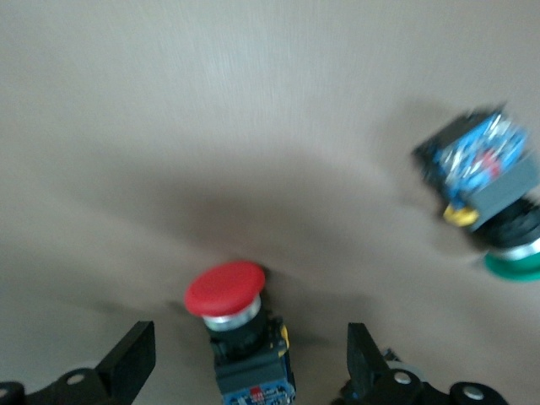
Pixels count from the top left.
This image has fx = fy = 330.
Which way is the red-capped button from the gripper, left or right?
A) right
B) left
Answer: B)
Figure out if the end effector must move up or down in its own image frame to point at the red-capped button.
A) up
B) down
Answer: A)
